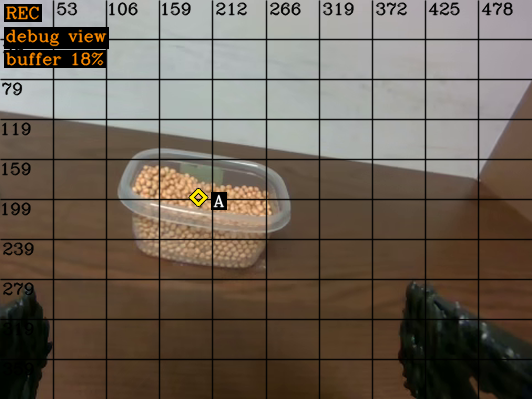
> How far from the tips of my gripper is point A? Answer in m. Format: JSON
{"value_m": 0.259}
